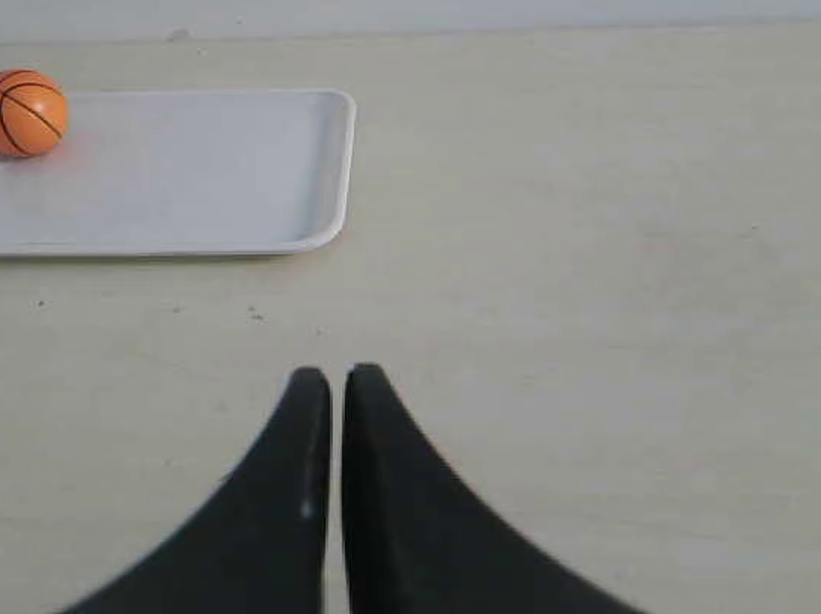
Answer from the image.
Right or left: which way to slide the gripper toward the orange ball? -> left
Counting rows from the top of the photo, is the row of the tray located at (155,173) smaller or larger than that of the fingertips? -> smaller
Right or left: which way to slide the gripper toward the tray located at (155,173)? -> left
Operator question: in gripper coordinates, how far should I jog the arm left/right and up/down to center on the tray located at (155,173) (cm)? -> 11.7 centimeters to the left; 7.0 centimeters down
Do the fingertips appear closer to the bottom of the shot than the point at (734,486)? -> no
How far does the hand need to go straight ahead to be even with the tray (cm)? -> approx. 37.4 centimeters
